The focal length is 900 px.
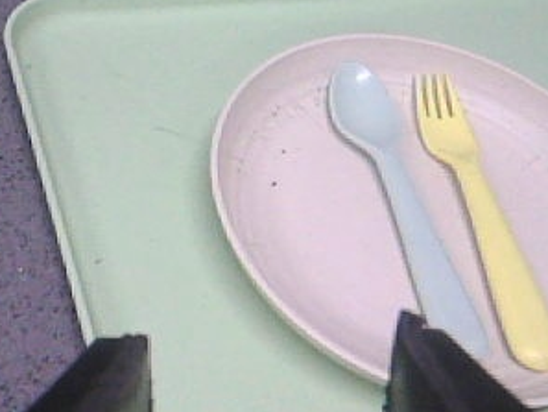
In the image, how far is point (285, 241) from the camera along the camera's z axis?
374 mm

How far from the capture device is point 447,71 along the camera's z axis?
0.443 metres

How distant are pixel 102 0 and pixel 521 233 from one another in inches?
8.89

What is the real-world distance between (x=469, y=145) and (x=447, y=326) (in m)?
0.105

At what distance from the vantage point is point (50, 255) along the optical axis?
35.1cm

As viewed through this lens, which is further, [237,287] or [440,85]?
[440,85]

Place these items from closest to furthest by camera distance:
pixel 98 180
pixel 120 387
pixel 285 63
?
pixel 120 387, pixel 98 180, pixel 285 63

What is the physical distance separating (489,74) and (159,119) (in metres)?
0.162

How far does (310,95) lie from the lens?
42.6cm

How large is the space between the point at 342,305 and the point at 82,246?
10.5 centimetres

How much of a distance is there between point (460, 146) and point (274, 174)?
0.094m

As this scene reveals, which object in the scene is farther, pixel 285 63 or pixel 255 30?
pixel 255 30

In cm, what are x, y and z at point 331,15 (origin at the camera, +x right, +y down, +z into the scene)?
(3.1, -10.2, 48.2)

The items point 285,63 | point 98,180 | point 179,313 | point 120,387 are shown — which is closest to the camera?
point 120,387

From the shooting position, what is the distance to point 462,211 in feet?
1.339

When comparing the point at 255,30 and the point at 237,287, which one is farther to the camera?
the point at 255,30

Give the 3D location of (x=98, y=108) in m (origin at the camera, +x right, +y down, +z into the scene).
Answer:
(-0.078, -0.044, 0.402)

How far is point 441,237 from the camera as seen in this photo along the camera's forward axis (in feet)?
1.293

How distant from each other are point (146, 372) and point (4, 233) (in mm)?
253

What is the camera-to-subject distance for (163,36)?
1.448 ft

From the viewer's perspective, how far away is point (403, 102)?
440 mm

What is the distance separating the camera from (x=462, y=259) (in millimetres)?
390

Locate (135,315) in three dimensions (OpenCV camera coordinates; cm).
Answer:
(-5.2, 4.1, 34.1)
